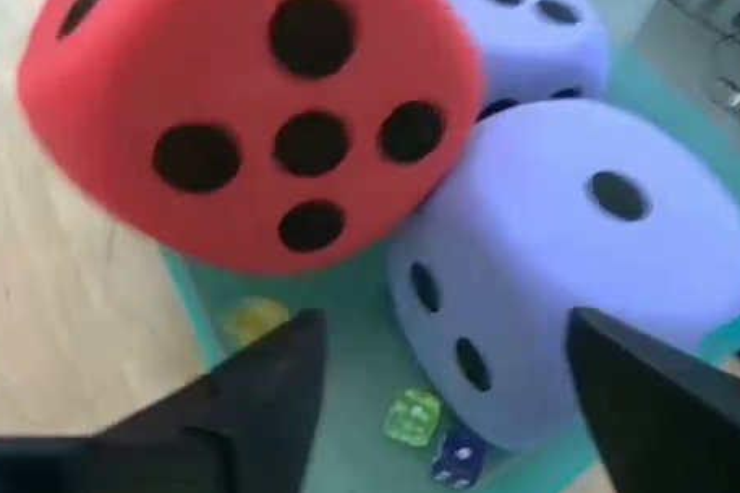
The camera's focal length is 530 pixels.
Please report the left/right offset of the red die @ (x=238, y=99) from the gripper. (in inches) Return JSON. Count right as positive.

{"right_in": -1.5}

Please report the left/right offset of the lavender die @ (x=585, y=284) from the gripper. (in inches) Return JSON. Count right as positive.

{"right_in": 1.3}

